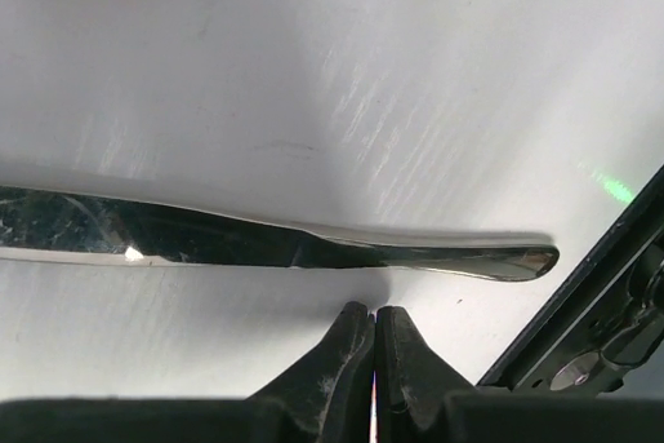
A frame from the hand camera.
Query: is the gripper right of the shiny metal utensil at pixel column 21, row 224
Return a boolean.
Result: True
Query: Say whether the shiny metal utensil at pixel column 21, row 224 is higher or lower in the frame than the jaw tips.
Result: Higher
